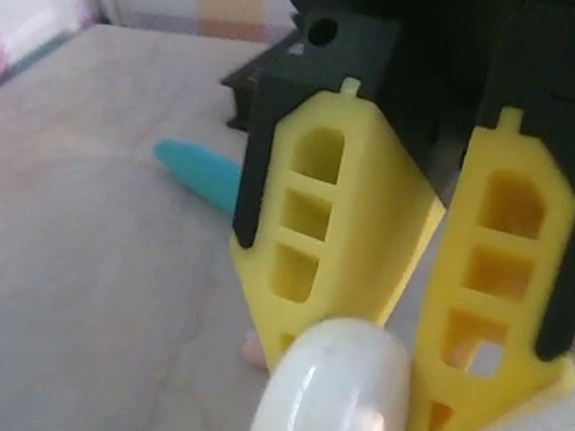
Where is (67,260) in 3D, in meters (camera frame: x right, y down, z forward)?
(-0.148, 0.031, 0.445)

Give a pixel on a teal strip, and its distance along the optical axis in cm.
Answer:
(201, 173), 46.8 cm

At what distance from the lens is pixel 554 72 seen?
96 millimetres

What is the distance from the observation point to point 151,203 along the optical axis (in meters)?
0.488

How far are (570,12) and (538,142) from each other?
0.021m

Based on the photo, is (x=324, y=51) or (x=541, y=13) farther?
(x=324, y=51)

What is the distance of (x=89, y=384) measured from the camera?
36.1 centimetres

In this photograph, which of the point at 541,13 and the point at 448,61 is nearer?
the point at 541,13

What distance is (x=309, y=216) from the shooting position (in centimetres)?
12.9

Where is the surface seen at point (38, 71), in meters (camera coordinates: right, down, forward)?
(-0.256, -0.149, 0.687)

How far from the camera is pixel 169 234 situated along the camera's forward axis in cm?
45.8

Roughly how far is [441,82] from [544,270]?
0.190 ft

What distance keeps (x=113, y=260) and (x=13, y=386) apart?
0.107 metres

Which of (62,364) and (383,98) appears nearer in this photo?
(383,98)

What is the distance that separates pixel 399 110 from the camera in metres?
0.125

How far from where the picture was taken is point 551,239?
9.5cm

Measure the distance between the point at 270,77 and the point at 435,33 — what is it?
3.3 cm

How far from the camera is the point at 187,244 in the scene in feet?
1.472
